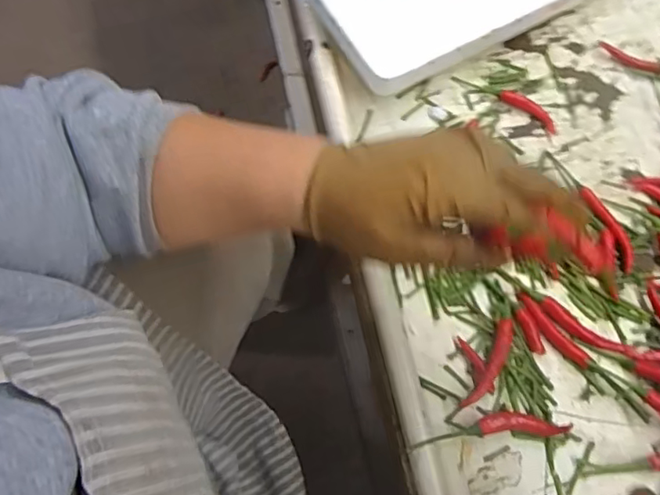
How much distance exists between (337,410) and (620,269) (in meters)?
0.82

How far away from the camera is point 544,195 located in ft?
0.97

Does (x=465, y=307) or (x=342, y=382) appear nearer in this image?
(x=465, y=307)

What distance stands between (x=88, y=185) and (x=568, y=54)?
0.41 meters

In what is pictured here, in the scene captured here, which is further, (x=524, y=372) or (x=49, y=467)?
(x=524, y=372)

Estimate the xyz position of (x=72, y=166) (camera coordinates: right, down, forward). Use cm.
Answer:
(-14.5, -4.5, 32.7)

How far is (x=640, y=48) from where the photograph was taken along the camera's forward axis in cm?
51.3

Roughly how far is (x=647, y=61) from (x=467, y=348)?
30.5 cm

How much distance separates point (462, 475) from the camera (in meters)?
0.39

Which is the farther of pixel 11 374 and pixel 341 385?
pixel 341 385

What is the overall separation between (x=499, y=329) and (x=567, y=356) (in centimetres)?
5.3

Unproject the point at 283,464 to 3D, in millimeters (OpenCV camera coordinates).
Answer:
(-41, 194, 520)

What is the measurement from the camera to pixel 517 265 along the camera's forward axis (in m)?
0.44

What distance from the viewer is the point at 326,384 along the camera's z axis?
3.929 ft

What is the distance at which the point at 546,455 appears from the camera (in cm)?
39.7

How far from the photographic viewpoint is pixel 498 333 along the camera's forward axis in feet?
1.36

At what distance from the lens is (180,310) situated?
0.46 m

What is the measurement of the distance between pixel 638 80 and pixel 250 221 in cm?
37.2

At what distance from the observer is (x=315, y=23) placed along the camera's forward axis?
1.649ft

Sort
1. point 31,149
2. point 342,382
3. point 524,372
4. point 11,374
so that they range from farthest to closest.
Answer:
point 342,382
point 524,372
point 31,149
point 11,374

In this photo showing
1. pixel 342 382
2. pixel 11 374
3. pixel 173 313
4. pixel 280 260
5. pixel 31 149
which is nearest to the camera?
pixel 11 374

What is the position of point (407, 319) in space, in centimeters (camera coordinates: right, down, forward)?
(5.7, 5.3, 42.9)

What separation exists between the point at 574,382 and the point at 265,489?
0.932 ft
